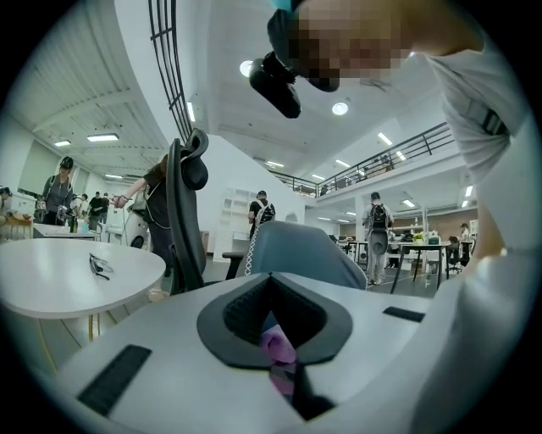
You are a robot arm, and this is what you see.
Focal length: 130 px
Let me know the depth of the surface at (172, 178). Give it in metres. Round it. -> 0.23 m
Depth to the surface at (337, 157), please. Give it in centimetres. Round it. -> 574 cm
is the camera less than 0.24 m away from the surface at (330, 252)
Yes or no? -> no
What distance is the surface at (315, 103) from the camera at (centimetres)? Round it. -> 350 cm
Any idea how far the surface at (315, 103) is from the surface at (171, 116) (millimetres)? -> 4401 mm
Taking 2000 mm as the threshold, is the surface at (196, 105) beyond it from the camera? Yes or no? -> yes
